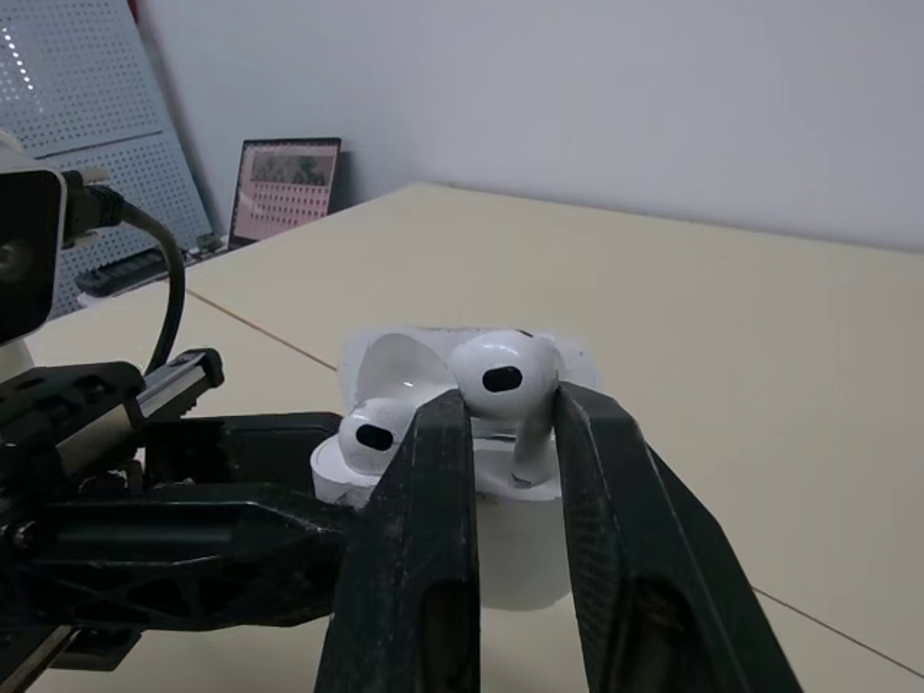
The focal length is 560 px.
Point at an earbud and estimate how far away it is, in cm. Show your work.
Position in the image: (373, 429)
Opposite edges: (352, 469), (387, 398)
Apparent size = √((387 - 352)² + (469 - 398)²) = 79 px
True size ≈ 1.5 cm
Distance from the camera = focal length × true size / apparent size = 560 × 1.5 / 79 = 10.6 cm
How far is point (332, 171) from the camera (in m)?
0.999
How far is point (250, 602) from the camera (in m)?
0.094
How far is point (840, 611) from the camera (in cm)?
22.0
